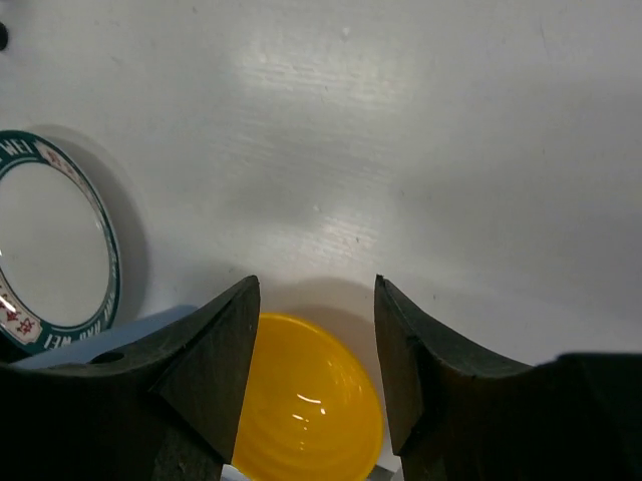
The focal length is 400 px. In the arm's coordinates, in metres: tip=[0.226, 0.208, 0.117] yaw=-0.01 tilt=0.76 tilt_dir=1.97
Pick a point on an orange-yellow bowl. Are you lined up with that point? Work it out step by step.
Orange-yellow bowl: pixel (311, 425)
Where the gripper would land if lowered straight down: (384, 236)
Gap right in the image ~ -0.043 m
Gap up in the image ~ -0.131 m
Image right, in the arm's axes = (cos(yaw), sin(yaw)) = (cos(-0.01), sin(-0.01)) = (1.000, -0.010)
Image up, in the arm's axes = (-sin(yaw), cos(yaw)) = (0.010, 1.000)
Move = gap right * image right + gap up * image up = -0.043 * (1.000, -0.010) + (-0.131) * (0.010, 1.000) = (-0.044, -0.131) m
Goal = tip + move = (0.226, 0.208) + (-0.044, -0.131) = (0.182, 0.077) m
Length of the move = sqrt((-0.044)**2 + (-0.131)**2) = 0.138 m
Lined up (within 0.02 m)? 0.138 >= 0.02, so no
